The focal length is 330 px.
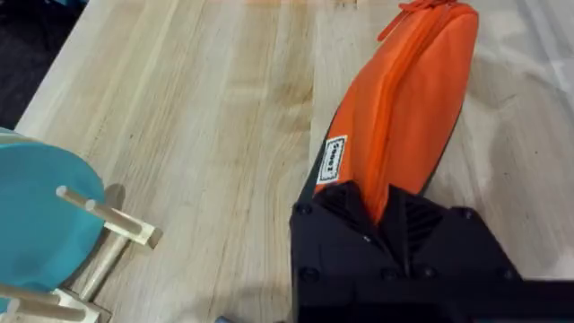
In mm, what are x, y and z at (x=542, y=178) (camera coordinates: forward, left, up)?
(257, -203, -10)

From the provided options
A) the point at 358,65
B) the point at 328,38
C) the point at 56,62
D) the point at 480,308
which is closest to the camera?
the point at 480,308

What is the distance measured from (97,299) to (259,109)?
0.687 ft

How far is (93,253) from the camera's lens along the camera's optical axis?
0.867 feet

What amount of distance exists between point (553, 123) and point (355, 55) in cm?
18.6

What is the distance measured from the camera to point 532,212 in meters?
0.245

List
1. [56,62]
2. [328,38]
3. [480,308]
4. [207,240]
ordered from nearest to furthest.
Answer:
1. [480,308]
2. [207,240]
3. [328,38]
4. [56,62]

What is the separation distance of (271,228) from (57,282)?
162mm

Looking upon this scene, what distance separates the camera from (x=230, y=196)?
27.9 cm

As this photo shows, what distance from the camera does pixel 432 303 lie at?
93 millimetres

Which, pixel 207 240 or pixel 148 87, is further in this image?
pixel 148 87

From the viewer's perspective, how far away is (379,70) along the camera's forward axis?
0.681ft

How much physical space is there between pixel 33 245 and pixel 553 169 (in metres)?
0.390

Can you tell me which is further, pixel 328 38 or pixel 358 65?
pixel 328 38

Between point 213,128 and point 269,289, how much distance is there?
159 millimetres

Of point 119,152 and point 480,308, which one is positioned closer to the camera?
point 480,308

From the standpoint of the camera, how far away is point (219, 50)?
1.214ft

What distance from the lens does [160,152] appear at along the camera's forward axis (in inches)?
12.20

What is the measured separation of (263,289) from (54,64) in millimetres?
369

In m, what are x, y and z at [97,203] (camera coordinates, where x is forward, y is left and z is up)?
(0.210, 0.120, -0.025)

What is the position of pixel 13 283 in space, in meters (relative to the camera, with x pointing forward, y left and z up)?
(0.216, 0.180, -0.079)

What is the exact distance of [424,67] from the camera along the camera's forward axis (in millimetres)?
224

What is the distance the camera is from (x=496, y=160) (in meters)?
0.268
